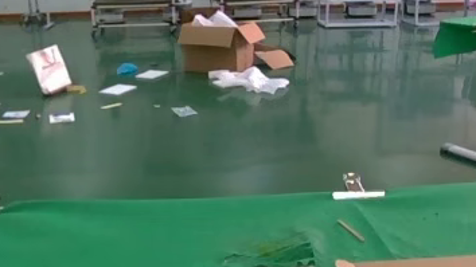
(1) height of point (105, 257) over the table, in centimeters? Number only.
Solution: 0.0
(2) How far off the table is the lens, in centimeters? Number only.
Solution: 34.9
